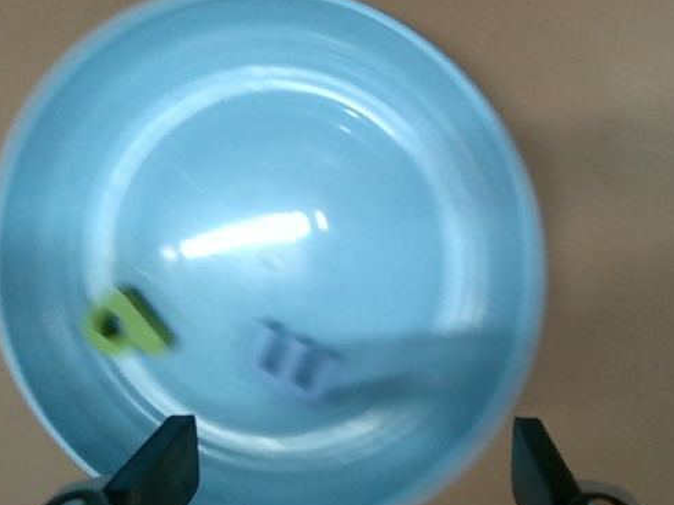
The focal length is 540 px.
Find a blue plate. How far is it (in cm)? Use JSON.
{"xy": [398, 130], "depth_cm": 19.7}
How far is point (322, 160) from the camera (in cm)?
20.4
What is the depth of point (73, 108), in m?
0.194
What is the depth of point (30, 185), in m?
0.197
